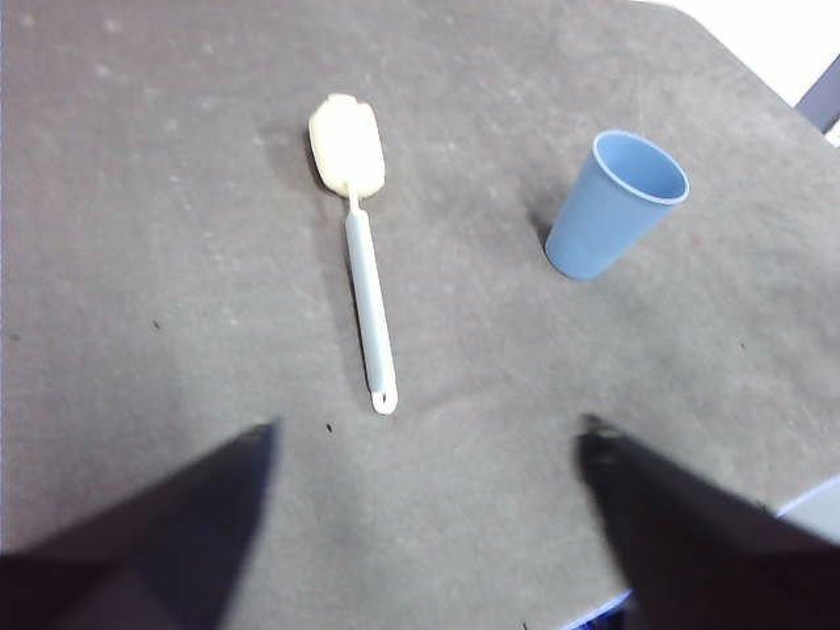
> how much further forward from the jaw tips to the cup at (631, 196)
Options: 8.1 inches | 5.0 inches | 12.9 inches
12.9 inches
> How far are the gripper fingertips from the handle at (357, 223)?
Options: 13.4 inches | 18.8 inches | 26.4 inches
13.4 inches
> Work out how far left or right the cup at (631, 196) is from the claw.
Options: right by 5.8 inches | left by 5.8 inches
right by 5.8 inches
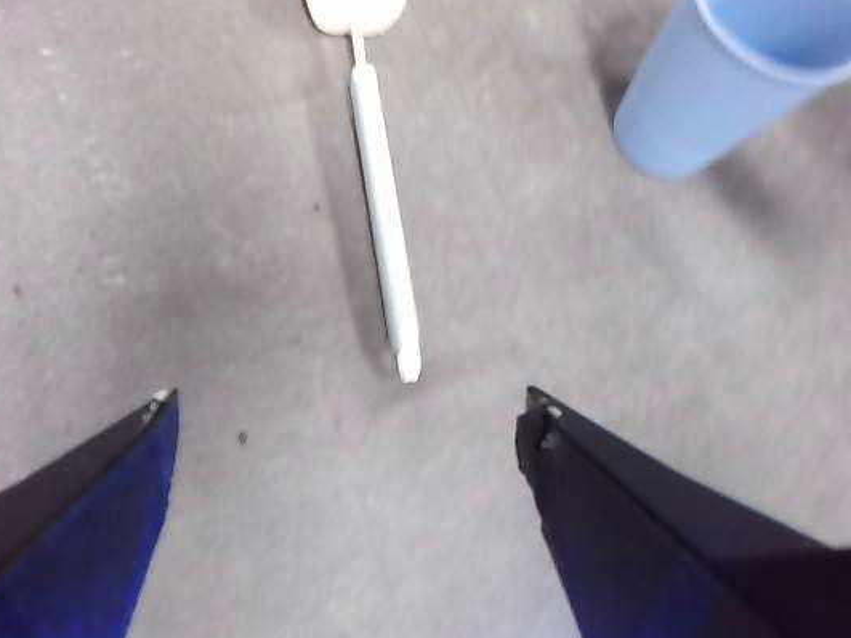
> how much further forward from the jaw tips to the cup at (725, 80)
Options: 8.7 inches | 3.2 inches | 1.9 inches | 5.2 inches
8.7 inches
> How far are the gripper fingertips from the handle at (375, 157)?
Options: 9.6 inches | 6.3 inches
9.6 inches
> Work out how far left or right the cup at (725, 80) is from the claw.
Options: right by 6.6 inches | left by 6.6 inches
right by 6.6 inches
